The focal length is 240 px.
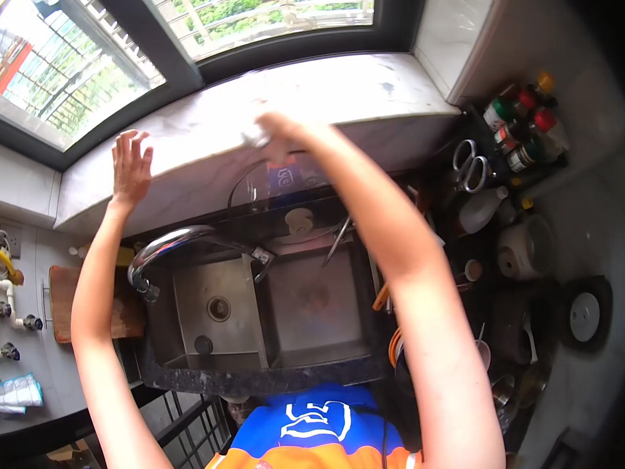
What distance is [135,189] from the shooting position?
31.9 cm

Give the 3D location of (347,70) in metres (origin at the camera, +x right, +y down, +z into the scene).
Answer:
(0.077, -0.309, 0.376)

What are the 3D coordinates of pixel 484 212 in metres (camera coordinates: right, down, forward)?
(0.407, -0.051, 0.458)

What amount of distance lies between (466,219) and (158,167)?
68.0 cm

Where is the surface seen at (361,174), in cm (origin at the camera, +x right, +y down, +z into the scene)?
(5.7, -6.8, 26.6)

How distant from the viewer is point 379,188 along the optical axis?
25.6 centimetres

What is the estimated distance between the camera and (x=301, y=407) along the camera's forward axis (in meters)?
0.343

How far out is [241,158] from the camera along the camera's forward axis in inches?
16.97

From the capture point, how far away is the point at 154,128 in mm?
381

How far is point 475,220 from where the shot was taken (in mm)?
475

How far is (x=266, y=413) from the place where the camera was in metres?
0.329

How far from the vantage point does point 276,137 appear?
34.5cm

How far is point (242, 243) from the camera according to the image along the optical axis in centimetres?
64.6
